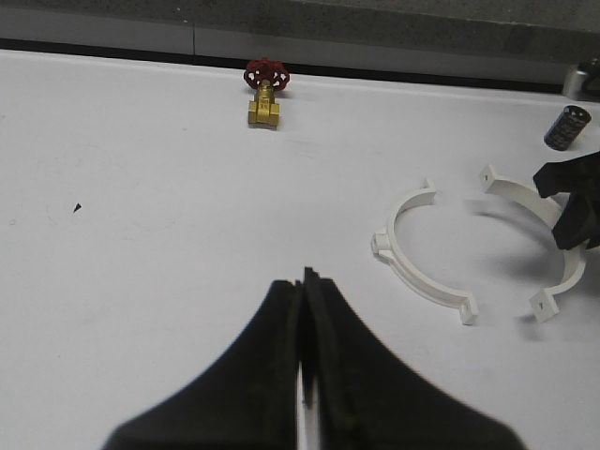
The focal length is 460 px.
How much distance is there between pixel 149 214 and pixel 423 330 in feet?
0.852

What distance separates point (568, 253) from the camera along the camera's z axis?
0.414 m

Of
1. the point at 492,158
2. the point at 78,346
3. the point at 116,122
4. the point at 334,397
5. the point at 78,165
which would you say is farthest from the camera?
the point at 492,158

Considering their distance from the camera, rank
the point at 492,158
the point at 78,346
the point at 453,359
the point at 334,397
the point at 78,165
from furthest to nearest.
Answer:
the point at 492,158 → the point at 78,165 → the point at 453,359 → the point at 78,346 → the point at 334,397

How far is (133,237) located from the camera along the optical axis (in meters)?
0.401

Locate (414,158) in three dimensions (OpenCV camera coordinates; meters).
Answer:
(0.127, -0.051, 0.513)

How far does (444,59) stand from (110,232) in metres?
0.445

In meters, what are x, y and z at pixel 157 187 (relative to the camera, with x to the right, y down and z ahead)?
(-0.137, -0.016, 0.441)

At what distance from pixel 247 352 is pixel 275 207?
0.361 meters

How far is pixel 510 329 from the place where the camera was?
1.283ft

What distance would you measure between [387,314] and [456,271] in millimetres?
85

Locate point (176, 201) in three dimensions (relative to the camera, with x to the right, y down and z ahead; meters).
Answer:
(-0.117, -0.003, 0.433)

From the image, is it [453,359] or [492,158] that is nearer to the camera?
[453,359]

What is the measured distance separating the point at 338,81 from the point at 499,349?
1.192 ft

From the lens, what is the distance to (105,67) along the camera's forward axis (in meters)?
0.543

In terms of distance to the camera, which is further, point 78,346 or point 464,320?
point 464,320

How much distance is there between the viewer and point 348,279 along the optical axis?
0.402m

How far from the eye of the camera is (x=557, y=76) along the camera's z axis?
61.6cm

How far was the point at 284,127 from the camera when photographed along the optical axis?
0.518 meters

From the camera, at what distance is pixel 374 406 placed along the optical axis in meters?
0.066

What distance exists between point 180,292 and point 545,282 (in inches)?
12.87

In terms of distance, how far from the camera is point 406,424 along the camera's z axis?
62 mm

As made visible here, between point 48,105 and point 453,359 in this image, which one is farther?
point 48,105
